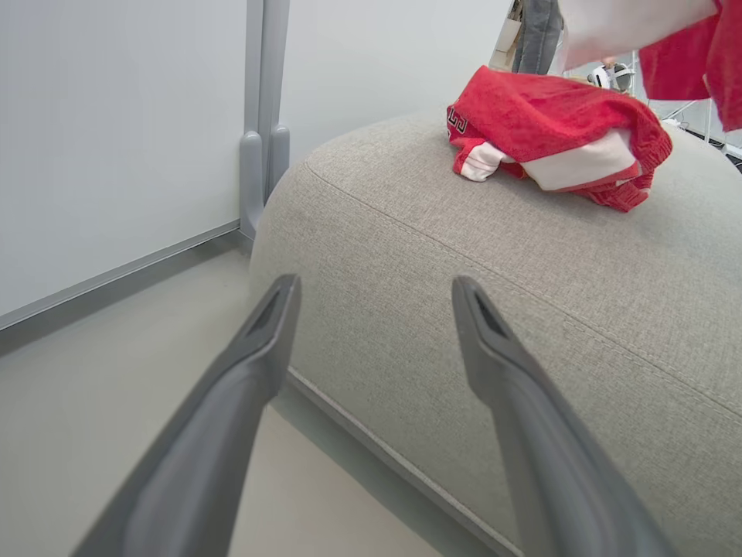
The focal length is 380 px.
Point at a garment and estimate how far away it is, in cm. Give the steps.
Location: (549, 128)
Edge pixels: (446, 114), (666, 159)
Apparent size = √((666 - 446)² + (159 - 114)²) = 225 px
True size ≈ 18.3 cm
Distance = focal length · true size / apparent size = 380 · 18.3 / 225 = 30.9 cm
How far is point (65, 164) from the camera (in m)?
0.41
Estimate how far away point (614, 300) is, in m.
0.26
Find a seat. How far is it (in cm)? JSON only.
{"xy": [566, 294], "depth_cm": 26.0}
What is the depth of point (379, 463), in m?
0.47
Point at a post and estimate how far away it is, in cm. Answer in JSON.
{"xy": [263, 117], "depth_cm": 61.4}
